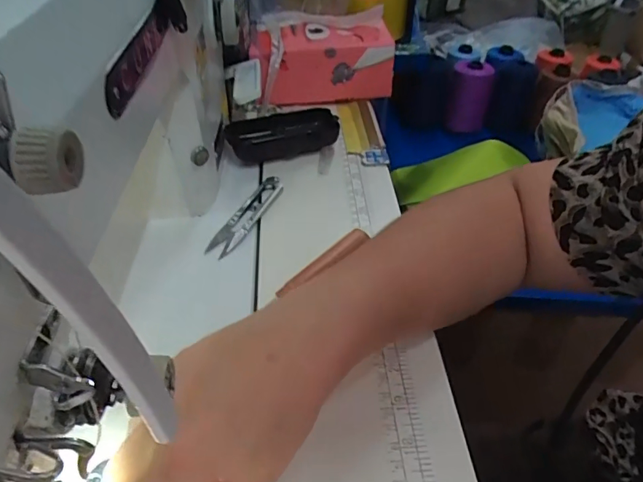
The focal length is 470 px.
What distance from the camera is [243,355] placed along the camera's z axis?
0.223 meters

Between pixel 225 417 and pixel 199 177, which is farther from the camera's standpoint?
pixel 199 177

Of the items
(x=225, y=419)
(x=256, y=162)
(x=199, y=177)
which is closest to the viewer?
(x=225, y=419)

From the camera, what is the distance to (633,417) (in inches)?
16.76

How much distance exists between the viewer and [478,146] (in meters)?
0.706

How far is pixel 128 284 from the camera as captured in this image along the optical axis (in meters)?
0.420

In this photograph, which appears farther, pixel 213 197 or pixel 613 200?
pixel 213 197

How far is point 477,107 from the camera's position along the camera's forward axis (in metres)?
0.810

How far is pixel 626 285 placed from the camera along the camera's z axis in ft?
0.967

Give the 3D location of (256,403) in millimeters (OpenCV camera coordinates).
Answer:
(-29, 72, 212)

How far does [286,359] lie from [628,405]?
0.376 metres

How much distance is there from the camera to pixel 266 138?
0.484m

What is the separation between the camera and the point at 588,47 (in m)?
2.415

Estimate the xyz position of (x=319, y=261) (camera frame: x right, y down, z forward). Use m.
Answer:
(-0.001, 0.015, 0.358)

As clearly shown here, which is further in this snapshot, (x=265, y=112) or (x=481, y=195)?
(x=265, y=112)

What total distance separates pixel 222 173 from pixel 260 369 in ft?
0.881

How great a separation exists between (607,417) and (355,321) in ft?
1.078

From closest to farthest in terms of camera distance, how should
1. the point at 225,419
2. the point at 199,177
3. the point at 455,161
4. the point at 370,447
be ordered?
the point at 225,419 → the point at 370,447 → the point at 199,177 → the point at 455,161

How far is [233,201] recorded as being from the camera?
42.6 centimetres

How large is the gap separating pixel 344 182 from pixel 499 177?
145 mm

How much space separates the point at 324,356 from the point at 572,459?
30.2 centimetres

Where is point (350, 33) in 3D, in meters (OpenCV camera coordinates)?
(0.032, -0.233, 0.530)

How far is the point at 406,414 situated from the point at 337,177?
23.6cm
